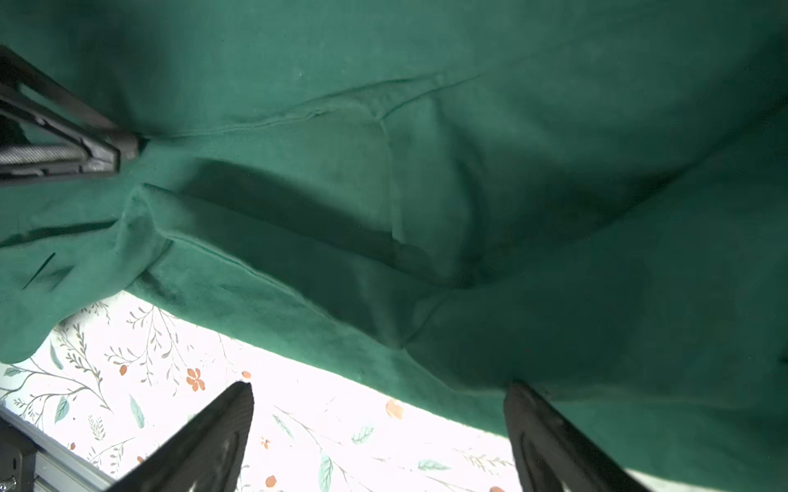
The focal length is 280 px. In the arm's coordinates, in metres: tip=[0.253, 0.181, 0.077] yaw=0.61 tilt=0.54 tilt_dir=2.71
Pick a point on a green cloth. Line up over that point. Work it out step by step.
Green cloth: pixel (450, 197)
Where the gripper would land: (398, 358)
Error right in the image ~ 0.022 m
Error up in the image ~ 0.070 m
Image right, in the arm's axes = (cos(yaw), sin(yaw)) = (cos(0.61), sin(0.61)) = (0.820, 0.573)
Image up, in the arm's axes = (-sin(yaw), cos(yaw)) = (-0.573, 0.820)
Move = error right * image right + error up * image up = 0.022 * (0.820, 0.573) + 0.070 * (-0.573, 0.820) = (-0.022, 0.070) m
New position = tip + move = (0.253, 0.181) + (-0.022, 0.070) = (0.231, 0.251) m
Distance to move = sqrt((-0.022)**2 + 0.070**2) = 0.073 m
Lined up to begin with (within 0.02 m)? 0.073 >= 0.02, so no
